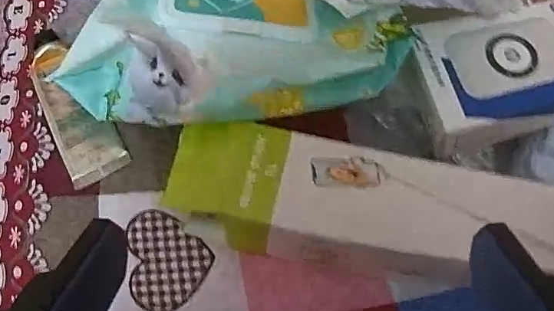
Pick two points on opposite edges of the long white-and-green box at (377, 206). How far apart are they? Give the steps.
True span ≈ 5.8 cm
Edge pixels: (366, 267), (388, 152)
Span in pixels = √((388 − 366)² + (267 − 152)²) = 117 px
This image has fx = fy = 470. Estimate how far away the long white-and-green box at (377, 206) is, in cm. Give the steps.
Distance from the camera = focal length × true span / span in pixels = 470 × 5.8 / 117 = 23.3 cm
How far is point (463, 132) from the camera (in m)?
0.237
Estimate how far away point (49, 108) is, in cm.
26.6
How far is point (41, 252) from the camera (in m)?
0.221
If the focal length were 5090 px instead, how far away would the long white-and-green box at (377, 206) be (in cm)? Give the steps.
Distance from the camera = focal length × true span / span in pixels = 5090 × 5.8 / 117 = 252.3 cm
